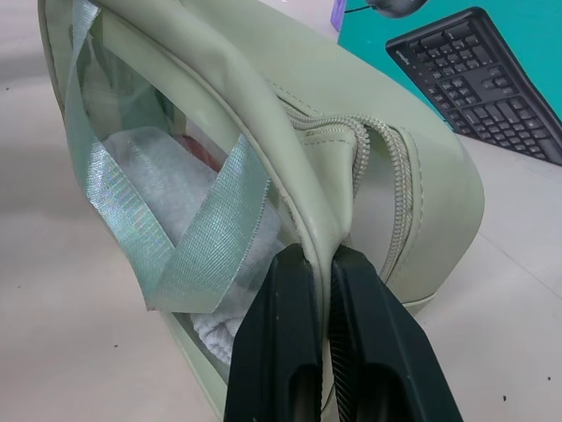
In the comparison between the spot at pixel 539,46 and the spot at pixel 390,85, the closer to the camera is the spot at pixel 390,85.
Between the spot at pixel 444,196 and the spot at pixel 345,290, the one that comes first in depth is the spot at pixel 345,290.
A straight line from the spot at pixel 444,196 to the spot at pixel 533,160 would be 14.9 inches long.
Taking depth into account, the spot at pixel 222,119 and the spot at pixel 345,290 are 2.4 inches apart.
